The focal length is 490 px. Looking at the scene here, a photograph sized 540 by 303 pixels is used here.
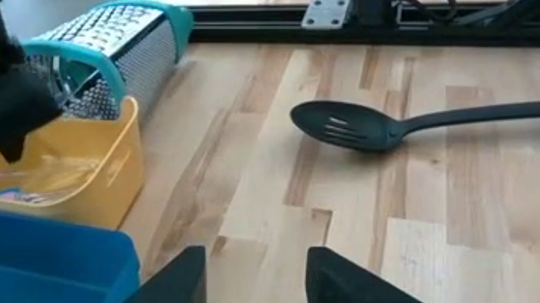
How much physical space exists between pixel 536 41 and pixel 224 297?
45.0cm

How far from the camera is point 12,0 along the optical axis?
123.37 inches

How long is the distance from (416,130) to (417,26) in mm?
188

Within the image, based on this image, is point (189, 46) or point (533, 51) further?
point (189, 46)

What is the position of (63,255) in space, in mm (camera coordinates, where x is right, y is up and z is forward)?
(-157, -78, 354)

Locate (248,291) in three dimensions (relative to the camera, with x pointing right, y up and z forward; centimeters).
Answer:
(-1.6, -10.3, 35.9)

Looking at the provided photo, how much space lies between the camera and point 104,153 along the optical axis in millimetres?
474

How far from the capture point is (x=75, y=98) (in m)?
0.48

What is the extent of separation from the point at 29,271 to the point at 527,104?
0.46m

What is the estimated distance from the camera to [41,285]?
37.1cm

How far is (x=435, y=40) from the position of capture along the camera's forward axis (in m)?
0.60

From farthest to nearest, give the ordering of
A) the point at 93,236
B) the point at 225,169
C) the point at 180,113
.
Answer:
the point at 180,113 → the point at 225,169 → the point at 93,236

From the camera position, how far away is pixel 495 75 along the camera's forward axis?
0.55 m

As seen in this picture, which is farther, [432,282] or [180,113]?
[180,113]

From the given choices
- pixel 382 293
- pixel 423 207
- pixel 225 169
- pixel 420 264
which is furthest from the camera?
pixel 225 169

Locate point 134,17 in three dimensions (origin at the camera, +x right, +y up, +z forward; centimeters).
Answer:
(-14.8, 14.6, 53.2)

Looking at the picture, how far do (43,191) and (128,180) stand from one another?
0.348 ft

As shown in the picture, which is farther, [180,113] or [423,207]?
[180,113]

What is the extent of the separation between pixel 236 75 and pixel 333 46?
0.13 m

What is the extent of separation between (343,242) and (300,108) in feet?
0.46

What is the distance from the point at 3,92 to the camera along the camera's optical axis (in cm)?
30.3

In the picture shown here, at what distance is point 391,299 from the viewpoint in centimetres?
8.1

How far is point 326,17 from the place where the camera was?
635 millimetres
